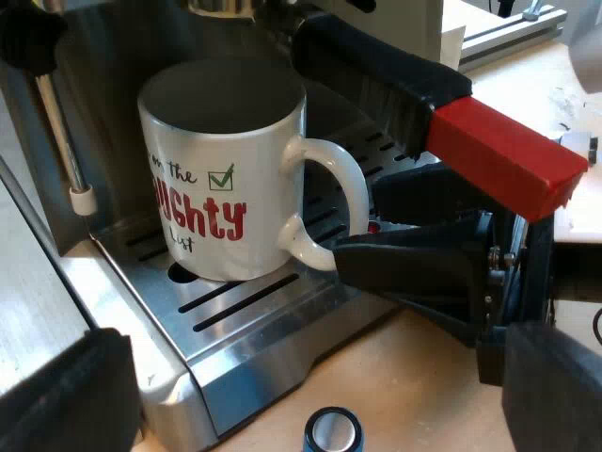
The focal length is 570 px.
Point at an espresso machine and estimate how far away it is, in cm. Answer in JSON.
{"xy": [108, 160], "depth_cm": 31.4}
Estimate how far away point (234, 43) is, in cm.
31.6
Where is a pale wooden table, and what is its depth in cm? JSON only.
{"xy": [423, 377], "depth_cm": 34.0}
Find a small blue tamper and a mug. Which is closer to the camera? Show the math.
Small blue tamper: pixel (332, 432), depth ≈ 23.7 cm
Mug: pixel (221, 169), depth ≈ 26.2 cm
Compare the depths: 23.7 < 26.2
Closer: small blue tamper
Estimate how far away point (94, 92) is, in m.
0.287
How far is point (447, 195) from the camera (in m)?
0.281
